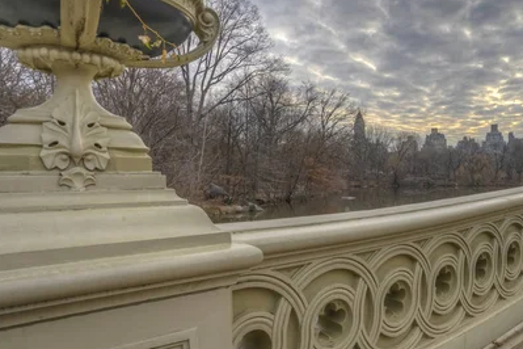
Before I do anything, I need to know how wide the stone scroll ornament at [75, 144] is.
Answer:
19.0 cm.
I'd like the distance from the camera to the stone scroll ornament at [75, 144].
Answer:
125.0 cm.
